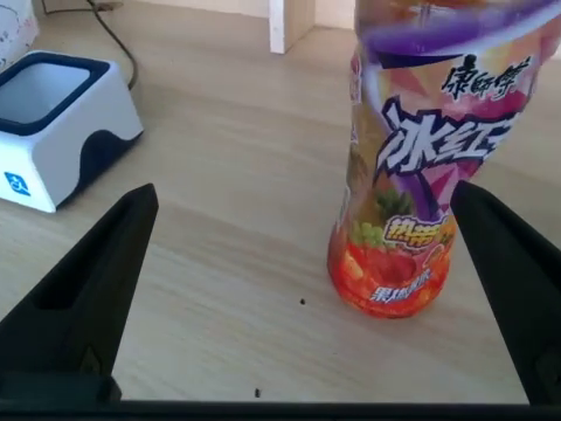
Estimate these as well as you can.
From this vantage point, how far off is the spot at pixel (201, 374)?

19.5 centimetres

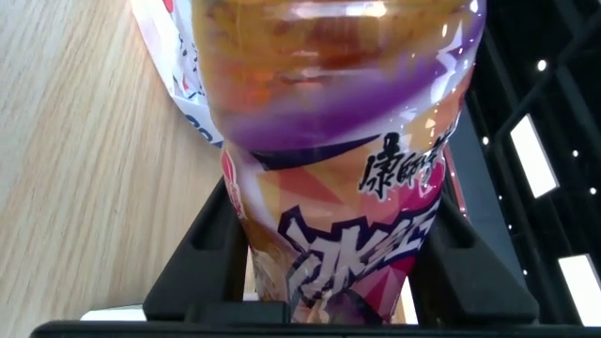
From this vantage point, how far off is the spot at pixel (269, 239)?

7.6 centimetres

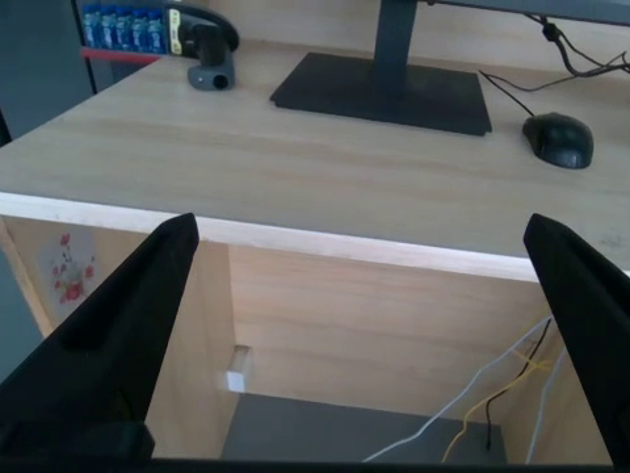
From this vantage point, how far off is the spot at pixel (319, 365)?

108.3 centimetres

